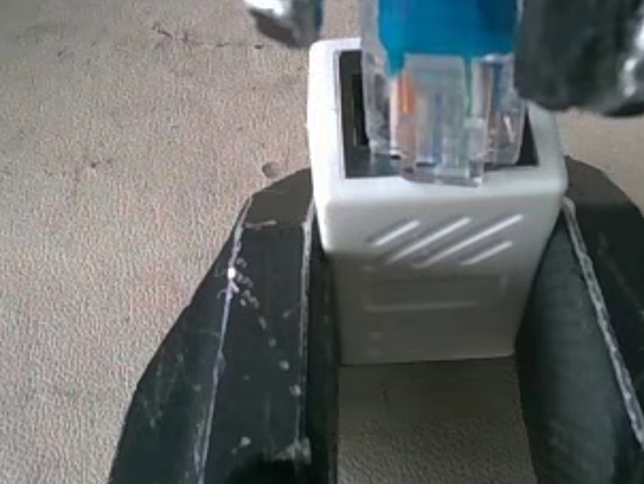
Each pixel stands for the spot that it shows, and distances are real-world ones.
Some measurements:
How far does the point at (148, 216) sit from the point at (124, 316)? Answer: about 1.3 centimetres
Between the point at (207, 15) and the point at (124, 316), which is nearer the lens? Answer: the point at (124, 316)
Camera-to-point at (161, 99) range? Answer: about 11.2 centimetres
Estimate depth: the point at (148, 216). Answer: about 10.3 centimetres
Work out how far the point at (180, 271) is from the point at (60, 90). Answer: about 3.4 centimetres
What's the straight distance from the point at (207, 15) over to the point at (167, 65)? Answer: about 1.0 centimetres
